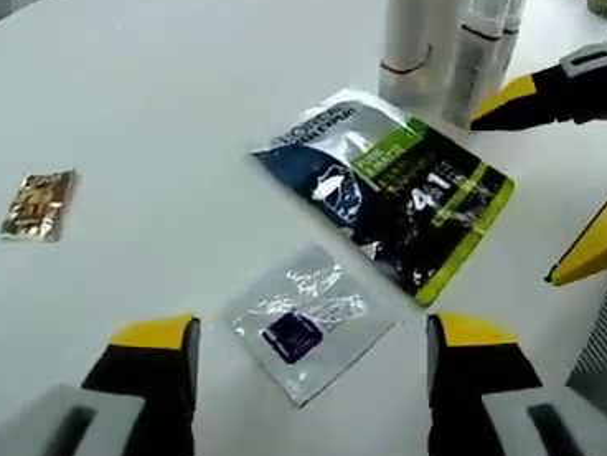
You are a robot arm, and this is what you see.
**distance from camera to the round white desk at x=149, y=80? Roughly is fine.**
Estimated at 12 inches.

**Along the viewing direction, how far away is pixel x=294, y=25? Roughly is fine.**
14 inches.

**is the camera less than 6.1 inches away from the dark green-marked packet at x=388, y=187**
nope

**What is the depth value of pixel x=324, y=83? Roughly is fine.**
I'd estimate 11 inches.

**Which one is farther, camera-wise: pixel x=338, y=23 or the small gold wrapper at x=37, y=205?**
Looks like pixel x=338, y=23.

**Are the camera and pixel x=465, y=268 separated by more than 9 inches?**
nope

